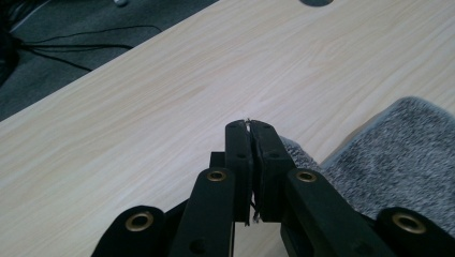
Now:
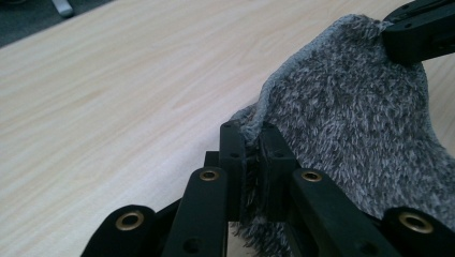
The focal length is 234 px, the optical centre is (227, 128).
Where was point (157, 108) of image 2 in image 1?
[248, 101]
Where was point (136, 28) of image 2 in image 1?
[223, 34]
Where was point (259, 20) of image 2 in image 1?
[325, 27]
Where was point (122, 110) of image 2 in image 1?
[222, 101]
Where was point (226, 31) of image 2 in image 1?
[297, 37]
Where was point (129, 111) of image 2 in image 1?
[227, 102]
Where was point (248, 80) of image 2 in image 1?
[317, 80]
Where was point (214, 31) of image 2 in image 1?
[287, 37]
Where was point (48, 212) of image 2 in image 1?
[183, 170]
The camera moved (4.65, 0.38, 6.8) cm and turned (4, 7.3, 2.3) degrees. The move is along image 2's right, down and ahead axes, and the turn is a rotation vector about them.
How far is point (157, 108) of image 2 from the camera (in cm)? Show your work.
Same point in image 1: (248, 101)
Lens distortion: small
Without the rotation = (248, 101) rotated by (-4, -7.3, -2.3) degrees = (217, 117)
Disparity in x = 217 − 157 = 60 px
Pixels from centre = 217 − 227 = -10 px
Depth = (focal length × move right − pixels from centre × move ahead) / disparity = (234 × 4.65 − (-10) × 6.8) / 60 = (1088.1 − (-68)) / 60 = 1156.1 / 60 = 19.3 cm
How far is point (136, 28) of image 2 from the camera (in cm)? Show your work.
Same point in image 1: (223, 34)
Lens distortion: small
Without the rotation = (223, 34) rotated by (-4, -7.3, -2.3) degrees = (190, 52)
Disparity in x = 190 − 136 = 54 px
Pixels from centre = 190 − 227 = -37 px
Depth = (focal length × move right − pixels from centre × move ahead) / disparity = (234 × 4.65 − (-37) × 6.8) / 54 = (1088.1 − (-251.6)) / 54 = 1339.7 / 54 = 24.8 cm
